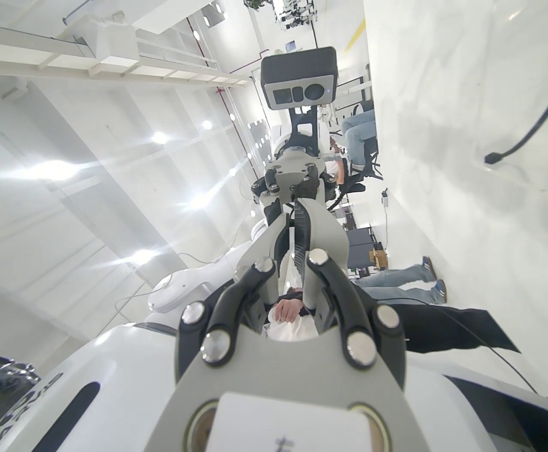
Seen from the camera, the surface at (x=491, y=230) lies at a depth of 0.5 feet.
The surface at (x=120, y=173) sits 12.7 feet from the camera.
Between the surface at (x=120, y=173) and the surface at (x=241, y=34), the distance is 16.1 feet.
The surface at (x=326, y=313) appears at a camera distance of 0.3 feet.
